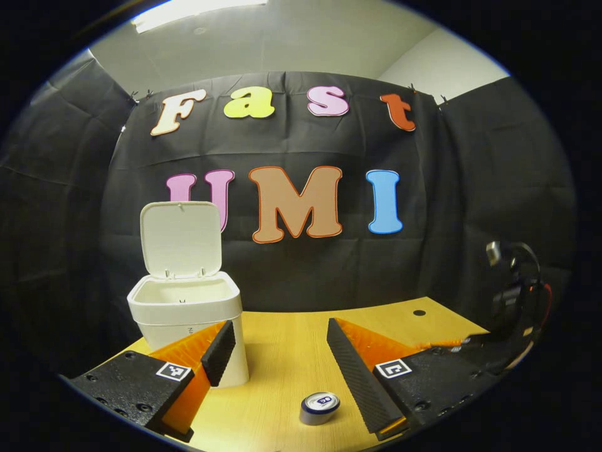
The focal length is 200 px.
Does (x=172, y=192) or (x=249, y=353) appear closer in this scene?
(x=249, y=353)

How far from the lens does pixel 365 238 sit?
27.81 inches

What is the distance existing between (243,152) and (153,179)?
0.417 metres

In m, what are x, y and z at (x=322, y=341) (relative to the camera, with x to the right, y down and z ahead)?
(0.075, 0.390, 0.497)

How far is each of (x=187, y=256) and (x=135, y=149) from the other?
777 millimetres

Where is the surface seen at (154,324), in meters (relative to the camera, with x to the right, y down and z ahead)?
(-0.213, 0.169, 0.200)

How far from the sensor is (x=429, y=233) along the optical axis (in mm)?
685

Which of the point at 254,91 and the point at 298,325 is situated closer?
the point at 298,325

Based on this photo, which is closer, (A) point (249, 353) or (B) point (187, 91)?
(A) point (249, 353)

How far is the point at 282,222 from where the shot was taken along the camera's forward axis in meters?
0.681

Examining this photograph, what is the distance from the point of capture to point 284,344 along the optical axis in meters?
0.488

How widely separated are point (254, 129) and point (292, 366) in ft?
2.937

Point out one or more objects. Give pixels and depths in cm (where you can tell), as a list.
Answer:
- desktop (286, 351): 44.8 cm
- can (318, 407)
- bin (186, 320): 22.6 cm

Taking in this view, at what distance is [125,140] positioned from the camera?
62.6 cm

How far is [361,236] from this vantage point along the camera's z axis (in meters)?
0.706

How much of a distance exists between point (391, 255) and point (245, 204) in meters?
0.588

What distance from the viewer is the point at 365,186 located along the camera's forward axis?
0.690m

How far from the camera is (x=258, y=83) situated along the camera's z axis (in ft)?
2.239
